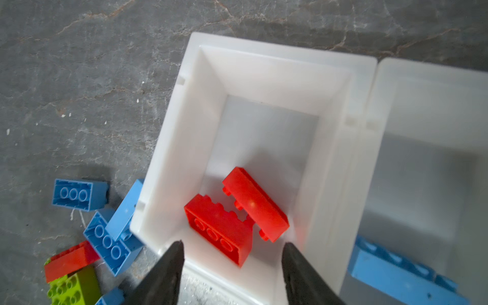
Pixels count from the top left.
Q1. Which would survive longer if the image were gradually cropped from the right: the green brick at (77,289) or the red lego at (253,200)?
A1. the green brick

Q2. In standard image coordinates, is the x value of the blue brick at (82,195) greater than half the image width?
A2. no

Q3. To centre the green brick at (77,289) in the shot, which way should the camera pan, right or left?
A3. left

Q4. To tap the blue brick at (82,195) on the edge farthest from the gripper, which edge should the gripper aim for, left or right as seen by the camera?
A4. left

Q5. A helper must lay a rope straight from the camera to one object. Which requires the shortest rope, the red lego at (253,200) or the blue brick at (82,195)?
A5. the red lego

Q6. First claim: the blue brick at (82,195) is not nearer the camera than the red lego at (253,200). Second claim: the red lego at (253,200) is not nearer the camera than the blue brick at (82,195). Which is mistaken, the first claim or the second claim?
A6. the second claim

